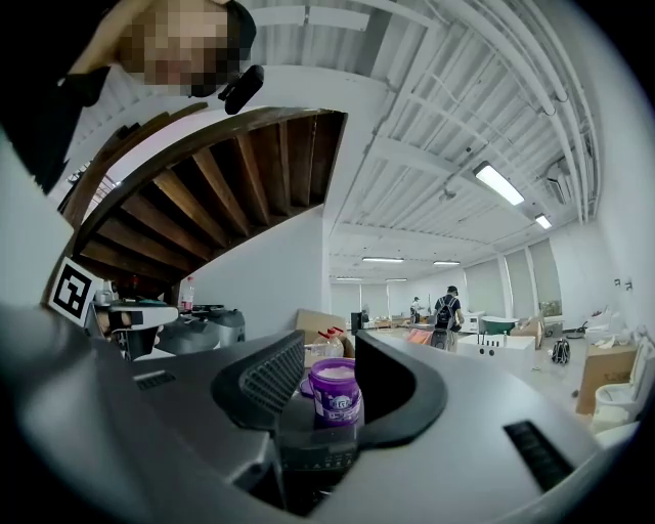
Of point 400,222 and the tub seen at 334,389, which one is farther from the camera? Point 400,222.
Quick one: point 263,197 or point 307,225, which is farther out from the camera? Point 307,225.
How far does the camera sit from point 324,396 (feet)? 1.1 feet.
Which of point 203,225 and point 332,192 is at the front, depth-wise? Point 203,225.
